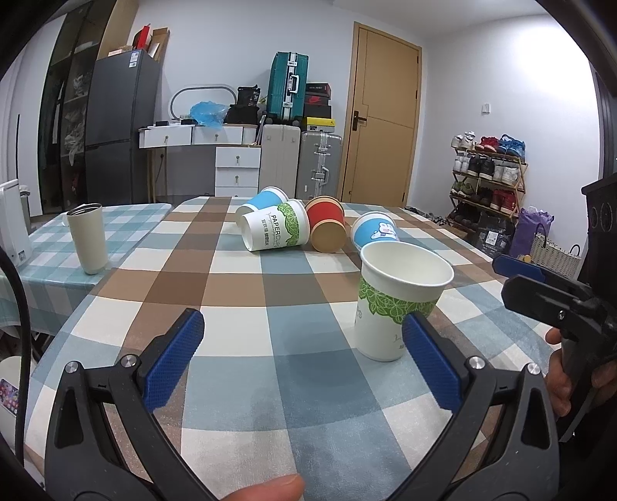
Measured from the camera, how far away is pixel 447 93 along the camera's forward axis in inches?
100.95

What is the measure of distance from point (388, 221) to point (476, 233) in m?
2.238

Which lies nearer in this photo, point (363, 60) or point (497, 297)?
point (497, 297)

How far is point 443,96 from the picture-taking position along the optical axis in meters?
2.675

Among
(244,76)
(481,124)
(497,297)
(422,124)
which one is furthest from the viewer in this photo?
(422,124)

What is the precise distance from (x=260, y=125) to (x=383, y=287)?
2896 millimetres

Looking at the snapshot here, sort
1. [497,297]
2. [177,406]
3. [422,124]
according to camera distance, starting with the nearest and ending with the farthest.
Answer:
[177,406], [497,297], [422,124]

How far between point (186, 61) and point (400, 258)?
11.708 ft

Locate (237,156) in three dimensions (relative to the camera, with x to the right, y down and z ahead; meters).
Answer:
(-0.746, -1.009, 2.491)

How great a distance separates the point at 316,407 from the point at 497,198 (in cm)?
263.6

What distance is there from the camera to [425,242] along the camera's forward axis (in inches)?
20.47

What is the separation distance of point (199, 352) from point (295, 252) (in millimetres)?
262

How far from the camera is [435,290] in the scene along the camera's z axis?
0.545 ft

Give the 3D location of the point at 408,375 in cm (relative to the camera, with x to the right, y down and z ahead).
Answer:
(10.4, 12.9, 19.4)

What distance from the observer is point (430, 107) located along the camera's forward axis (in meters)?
3.043

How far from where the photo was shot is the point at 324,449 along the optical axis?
126 mm

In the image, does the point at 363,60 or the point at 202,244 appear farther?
the point at 363,60

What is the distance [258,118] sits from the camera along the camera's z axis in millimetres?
2626

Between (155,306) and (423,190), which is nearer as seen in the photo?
(155,306)

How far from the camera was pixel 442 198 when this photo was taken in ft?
10.036

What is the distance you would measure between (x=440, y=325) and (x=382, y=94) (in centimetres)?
385.4

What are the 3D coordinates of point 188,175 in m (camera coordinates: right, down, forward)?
(-1.497, -0.911, 2.752)

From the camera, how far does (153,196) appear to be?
8.669 feet
